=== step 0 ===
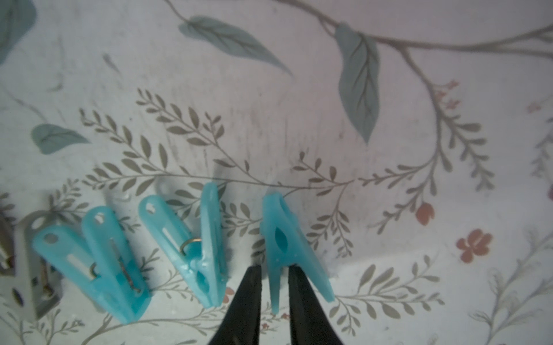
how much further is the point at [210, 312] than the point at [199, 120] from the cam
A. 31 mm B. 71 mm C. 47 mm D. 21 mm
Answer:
A
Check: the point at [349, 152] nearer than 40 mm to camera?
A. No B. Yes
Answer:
A
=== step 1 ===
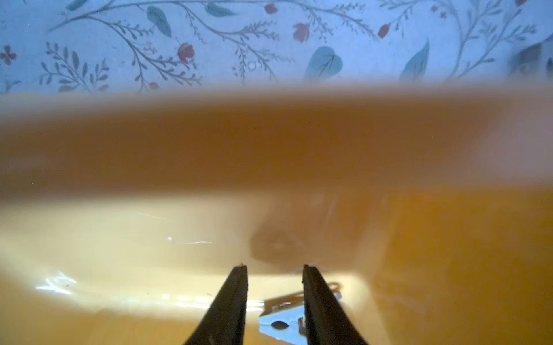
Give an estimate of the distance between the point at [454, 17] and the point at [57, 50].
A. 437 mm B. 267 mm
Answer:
B
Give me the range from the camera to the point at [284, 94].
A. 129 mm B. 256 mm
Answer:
A
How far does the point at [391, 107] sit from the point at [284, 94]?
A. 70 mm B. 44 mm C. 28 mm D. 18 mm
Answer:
A
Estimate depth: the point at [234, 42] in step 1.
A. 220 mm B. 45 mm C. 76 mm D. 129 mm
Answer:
D
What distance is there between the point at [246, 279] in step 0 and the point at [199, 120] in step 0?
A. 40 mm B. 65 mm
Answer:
B
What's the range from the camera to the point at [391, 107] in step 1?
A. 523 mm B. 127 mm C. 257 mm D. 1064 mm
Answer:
B
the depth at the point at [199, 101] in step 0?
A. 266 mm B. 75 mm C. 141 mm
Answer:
B
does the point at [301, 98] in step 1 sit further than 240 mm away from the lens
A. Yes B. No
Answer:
B
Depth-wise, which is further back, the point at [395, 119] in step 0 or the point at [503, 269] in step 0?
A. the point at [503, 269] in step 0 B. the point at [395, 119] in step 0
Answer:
A
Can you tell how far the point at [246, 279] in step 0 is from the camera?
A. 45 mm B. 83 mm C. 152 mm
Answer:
B
